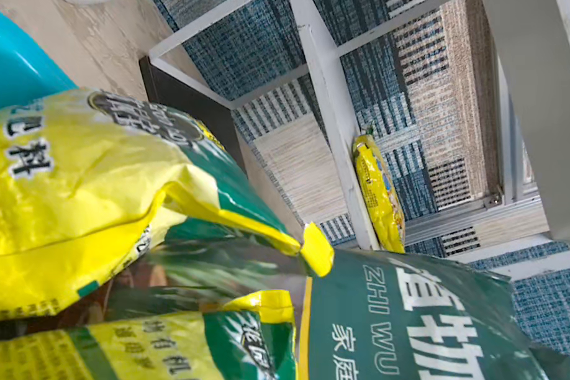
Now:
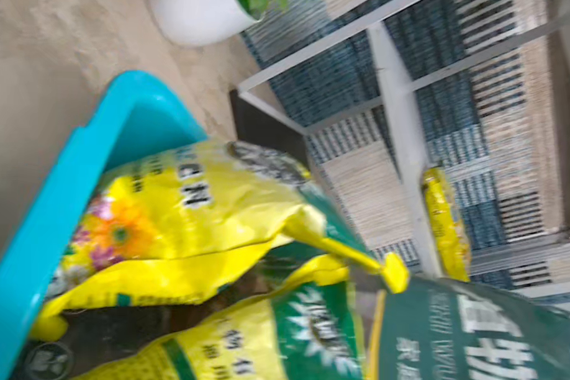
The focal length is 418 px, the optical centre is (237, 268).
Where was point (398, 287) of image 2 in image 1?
[324, 266]
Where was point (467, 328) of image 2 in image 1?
[407, 305]
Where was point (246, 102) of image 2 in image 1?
[161, 71]
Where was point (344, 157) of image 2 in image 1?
[275, 132]
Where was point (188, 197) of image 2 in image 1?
[18, 163]
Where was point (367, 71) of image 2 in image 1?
[292, 37]
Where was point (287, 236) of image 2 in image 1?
[175, 212]
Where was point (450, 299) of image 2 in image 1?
[387, 274]
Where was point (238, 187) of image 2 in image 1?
[92, 145]
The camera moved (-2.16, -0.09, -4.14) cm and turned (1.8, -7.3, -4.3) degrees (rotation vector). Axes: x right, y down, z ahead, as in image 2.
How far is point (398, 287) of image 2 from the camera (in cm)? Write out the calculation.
Same point in image 1: (324, 266)
Lens distortion: small
Without the rotation = (324, 266) rotated by (-1.8, 7.3, 4.3) degrees = (381, 288)
Disparity in x = 381 − 398 = -17 px
Pixels from centre = 381 − 237 = 144 px
Depth = (focal length × move right − pixels from centre × move ahead) / disparity = (418 × (-2.16) − 144 × (-4.14)) / (-17) = (-902.88 − (-596.16)) / (-17) = -306.72 / (-17) = 18.0 cm
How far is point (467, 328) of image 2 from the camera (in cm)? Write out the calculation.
Same point in image 1: (407, 305)
Lens distortion: small
Without the rotation = (407, 305) rotated by (-1.8, 7.3, 4.3) degrees = (470, 337)
Disparity in y = 337 − 328 = 9 px, too small to triangulate
Depth ≈ 22.4 cm
